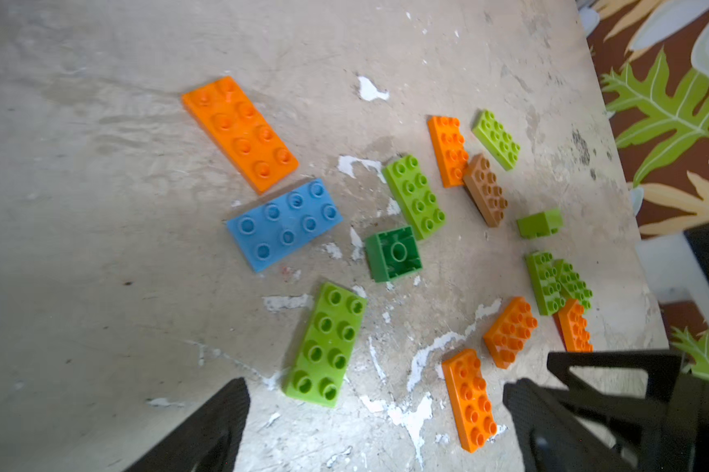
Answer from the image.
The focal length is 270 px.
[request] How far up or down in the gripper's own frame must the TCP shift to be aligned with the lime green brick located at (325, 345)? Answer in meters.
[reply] 0.039 down
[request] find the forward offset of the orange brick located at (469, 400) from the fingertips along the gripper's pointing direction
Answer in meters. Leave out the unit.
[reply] 0.076
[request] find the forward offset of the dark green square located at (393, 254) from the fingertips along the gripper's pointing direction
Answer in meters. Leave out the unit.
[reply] 0.113
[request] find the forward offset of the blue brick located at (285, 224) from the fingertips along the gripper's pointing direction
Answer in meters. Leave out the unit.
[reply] 0.091
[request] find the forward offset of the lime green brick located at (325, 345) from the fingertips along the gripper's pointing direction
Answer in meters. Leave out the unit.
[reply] 0.059
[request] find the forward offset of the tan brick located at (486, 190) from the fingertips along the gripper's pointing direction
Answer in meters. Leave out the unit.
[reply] 0.184
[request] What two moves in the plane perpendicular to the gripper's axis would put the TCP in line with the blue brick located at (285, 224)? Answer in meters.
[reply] 0.059 left and 0.020 up
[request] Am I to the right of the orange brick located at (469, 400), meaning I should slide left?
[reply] No
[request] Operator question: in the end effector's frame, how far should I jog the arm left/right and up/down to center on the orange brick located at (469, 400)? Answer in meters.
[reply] 0.068 right and 0.113 down
